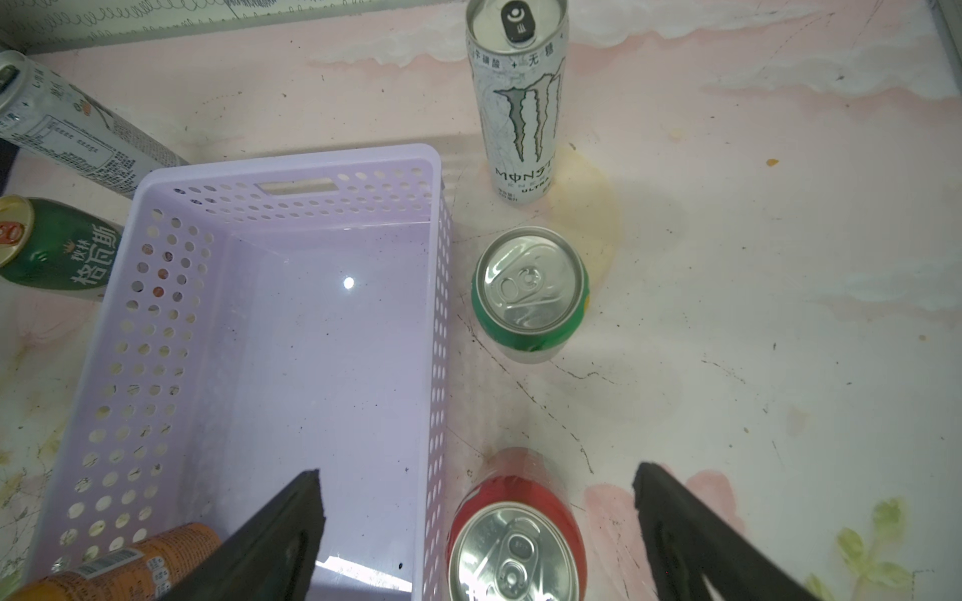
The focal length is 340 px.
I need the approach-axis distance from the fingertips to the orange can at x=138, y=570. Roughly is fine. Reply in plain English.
Around 5 cm forward.
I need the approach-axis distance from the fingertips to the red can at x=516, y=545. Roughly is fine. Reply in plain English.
Around 2 cm forward.
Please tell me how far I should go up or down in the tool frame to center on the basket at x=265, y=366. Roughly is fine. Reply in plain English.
Go 10 cm down.
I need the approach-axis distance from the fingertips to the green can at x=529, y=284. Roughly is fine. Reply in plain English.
Around 9 cm forward.
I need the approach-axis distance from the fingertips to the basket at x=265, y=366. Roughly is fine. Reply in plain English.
Around 18 cm forward.
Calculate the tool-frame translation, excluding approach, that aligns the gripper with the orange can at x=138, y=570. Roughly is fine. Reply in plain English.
You'd move 22 cm left and 16 cm down.
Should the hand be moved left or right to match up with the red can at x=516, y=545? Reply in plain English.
Right, no doubt.
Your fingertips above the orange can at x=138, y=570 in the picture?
Yes.
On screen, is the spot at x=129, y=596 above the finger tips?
No.
